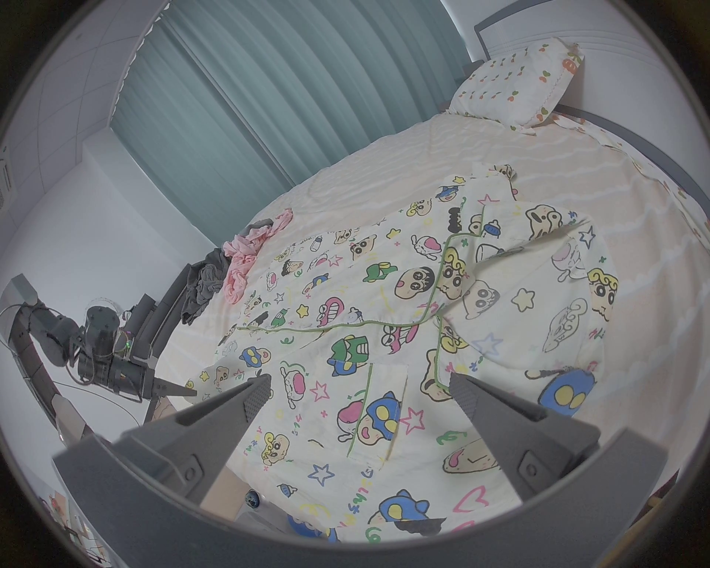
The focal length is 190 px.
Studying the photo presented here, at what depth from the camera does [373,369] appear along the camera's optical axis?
181 mm

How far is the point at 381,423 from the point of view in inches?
5.66

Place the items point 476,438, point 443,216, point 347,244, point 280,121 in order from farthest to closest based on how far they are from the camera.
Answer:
point 280,121, point 347,244, point 443,216, point 476,438

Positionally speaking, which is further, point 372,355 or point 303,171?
point 303,171

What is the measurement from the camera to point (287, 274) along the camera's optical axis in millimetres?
411

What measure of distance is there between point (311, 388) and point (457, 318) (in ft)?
0.580

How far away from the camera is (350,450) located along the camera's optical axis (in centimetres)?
13.8

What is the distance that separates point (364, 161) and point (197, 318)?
0.981 m

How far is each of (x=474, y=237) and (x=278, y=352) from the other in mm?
294

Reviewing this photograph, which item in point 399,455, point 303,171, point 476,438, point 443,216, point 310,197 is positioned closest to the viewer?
point 476,438

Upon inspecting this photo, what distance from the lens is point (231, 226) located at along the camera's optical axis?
80.71 inches

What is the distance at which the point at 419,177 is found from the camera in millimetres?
384

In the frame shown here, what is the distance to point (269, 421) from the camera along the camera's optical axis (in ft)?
0.644

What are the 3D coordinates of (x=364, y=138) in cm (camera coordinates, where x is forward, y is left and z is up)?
(120.6, -7.3, 107.8)

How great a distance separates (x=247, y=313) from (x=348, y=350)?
0.271 metres

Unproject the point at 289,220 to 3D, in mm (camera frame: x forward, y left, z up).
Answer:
(714, 256, 252)

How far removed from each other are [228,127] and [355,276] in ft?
6.291

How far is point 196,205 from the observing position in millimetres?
1805

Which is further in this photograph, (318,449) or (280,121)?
(280,121)

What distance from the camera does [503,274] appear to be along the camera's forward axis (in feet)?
0.557

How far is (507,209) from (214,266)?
940mm

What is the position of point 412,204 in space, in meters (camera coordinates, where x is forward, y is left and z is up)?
(0.301, -0.097, 0.134)

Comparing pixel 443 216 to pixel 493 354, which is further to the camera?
pixel 443 216
